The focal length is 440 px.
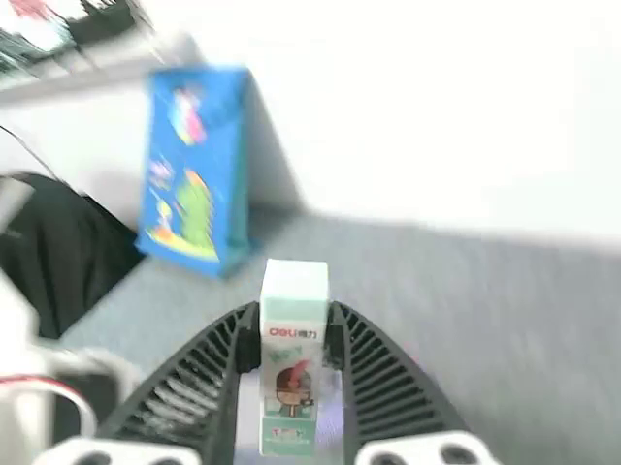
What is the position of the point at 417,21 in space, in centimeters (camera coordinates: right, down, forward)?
(9.0, -19.6, 40.6)

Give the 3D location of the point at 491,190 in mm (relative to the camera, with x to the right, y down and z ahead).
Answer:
(184, -46, 472)

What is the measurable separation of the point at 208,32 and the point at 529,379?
52.1cm

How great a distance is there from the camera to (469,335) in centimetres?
40.8

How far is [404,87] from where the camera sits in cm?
45.3

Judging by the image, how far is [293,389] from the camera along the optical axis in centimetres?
12.6

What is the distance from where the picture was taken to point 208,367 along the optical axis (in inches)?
3.85

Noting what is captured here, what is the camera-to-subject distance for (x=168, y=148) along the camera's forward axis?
63.4cm

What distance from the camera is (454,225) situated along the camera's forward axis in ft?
1.728

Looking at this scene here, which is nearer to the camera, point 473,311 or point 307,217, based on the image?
point 473,311

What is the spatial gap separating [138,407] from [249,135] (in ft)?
1.889

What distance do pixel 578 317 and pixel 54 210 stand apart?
2.593 feet

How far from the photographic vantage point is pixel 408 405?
86mm

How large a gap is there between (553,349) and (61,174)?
115.2 centimetres

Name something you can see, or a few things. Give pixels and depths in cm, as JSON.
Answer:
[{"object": "blue box", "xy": [195, 178], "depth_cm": 60.3}]

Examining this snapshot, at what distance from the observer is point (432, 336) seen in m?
0.420

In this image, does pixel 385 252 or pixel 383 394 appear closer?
pixel 383 394

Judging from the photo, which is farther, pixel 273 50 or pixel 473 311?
pixel 273 50
